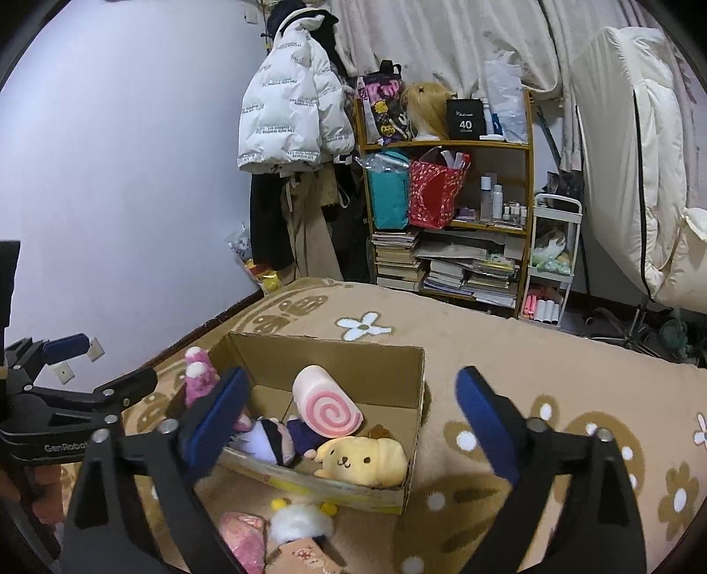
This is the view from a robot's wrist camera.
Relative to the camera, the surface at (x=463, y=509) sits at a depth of 19.3 cm.
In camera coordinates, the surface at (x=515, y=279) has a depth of 100.1 cm.
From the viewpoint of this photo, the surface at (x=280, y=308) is 60.8 cm away.
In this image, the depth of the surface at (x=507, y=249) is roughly 99.5 cm.
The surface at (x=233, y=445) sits 24.6 cm from the camera.
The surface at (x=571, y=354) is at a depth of 34.2 cm.
